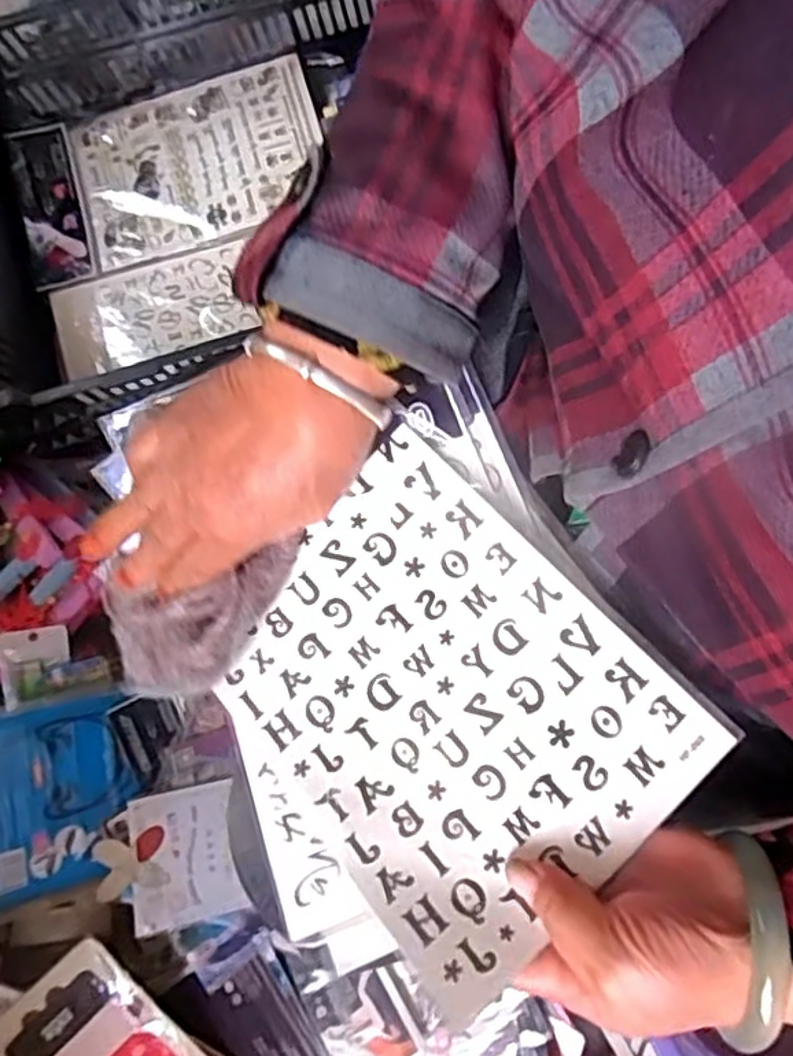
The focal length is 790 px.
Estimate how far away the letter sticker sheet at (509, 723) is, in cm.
35.9
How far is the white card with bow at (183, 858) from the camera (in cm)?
65.5
